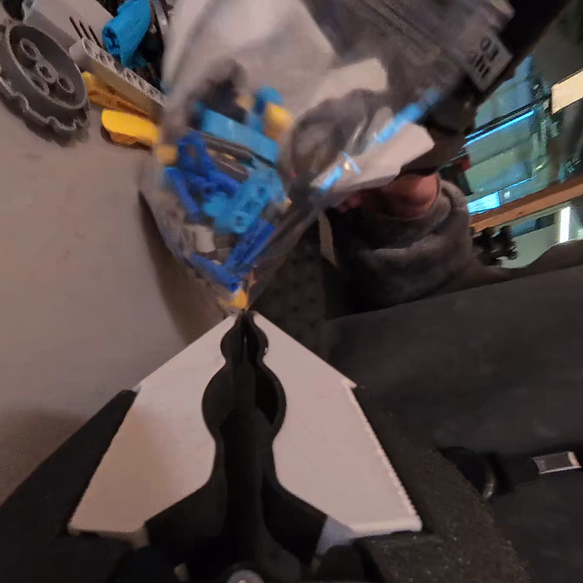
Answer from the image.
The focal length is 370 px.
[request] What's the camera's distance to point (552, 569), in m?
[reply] 0.171 metres
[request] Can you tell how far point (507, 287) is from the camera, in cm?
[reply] 30.2 centimetres
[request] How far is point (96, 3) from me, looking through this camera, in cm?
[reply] 16.4 centimetres
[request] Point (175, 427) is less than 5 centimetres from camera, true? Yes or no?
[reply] No
